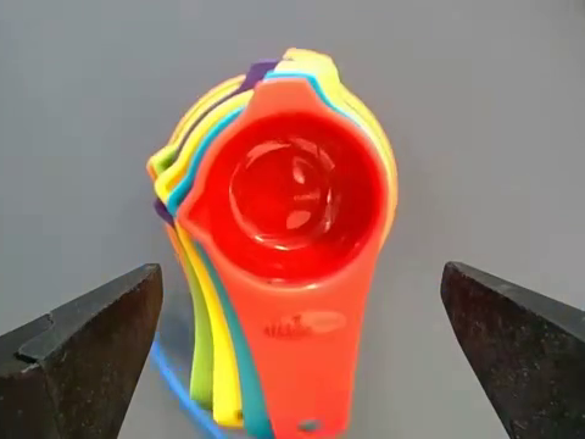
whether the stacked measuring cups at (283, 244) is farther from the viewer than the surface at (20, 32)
No
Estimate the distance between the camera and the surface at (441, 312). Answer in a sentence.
The surface at (441, 312) sits 220mm from the camera.
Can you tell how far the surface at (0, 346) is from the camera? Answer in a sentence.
From the viewpoint of this photo, the surface at (0, 346) is 61mm away.
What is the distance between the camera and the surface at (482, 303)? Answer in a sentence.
From the look of it, the surface at (482, 303) is 90mm from the camera.
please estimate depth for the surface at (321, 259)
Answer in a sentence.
Measured from the camera, the surface at (321, 259) is 144mm away.
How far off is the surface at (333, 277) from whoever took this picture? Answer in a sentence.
In camera coordinates, the surface at (333, 277) has a depth of 140mm.
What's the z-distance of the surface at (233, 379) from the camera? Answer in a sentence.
From the look of it, the surface at (233, 379) is 153mm from the camera.
